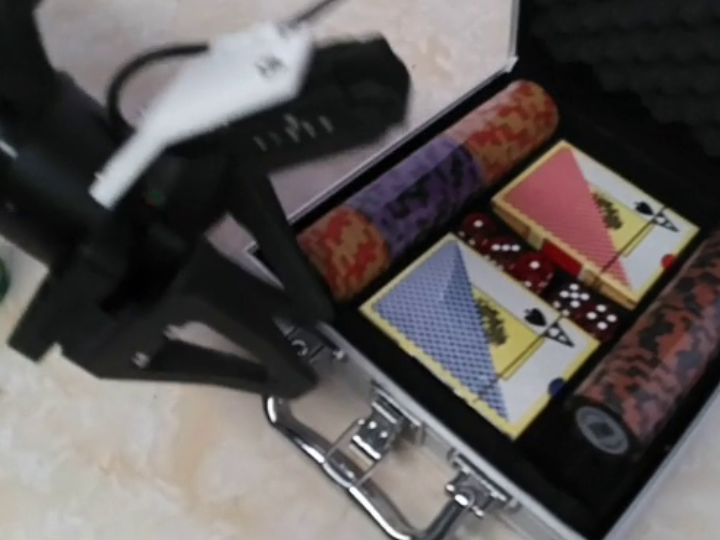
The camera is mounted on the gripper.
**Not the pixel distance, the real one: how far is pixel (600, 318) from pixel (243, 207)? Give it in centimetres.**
Roughly 17.6 centimeters.

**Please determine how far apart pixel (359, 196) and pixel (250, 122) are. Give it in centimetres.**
~13.5 centimeters

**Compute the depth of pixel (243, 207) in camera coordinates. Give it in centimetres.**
It's about 27.1 centimeters away.

